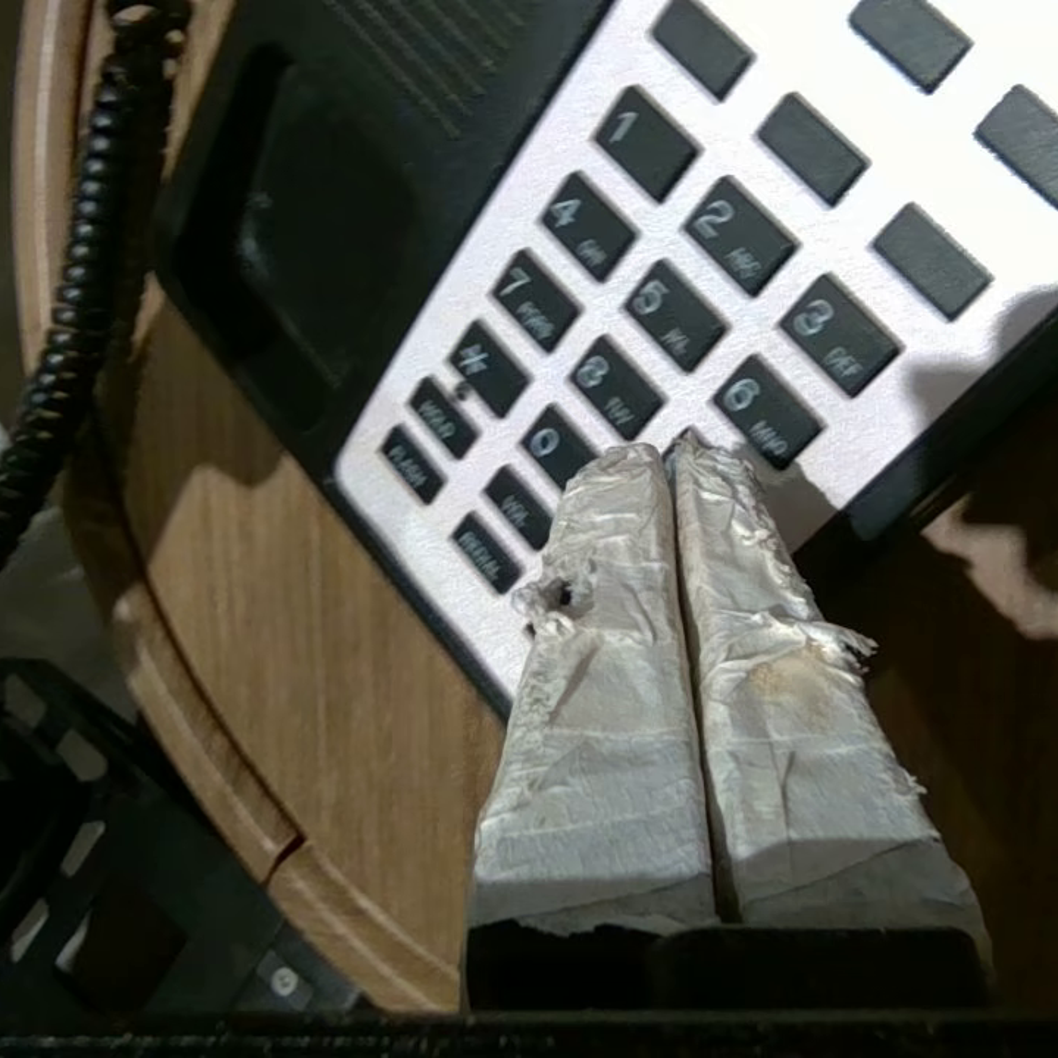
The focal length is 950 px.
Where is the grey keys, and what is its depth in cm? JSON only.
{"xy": [670, 309], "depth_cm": 14.9}
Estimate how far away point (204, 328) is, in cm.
21.4
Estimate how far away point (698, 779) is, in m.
0.078
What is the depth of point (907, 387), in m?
0.132
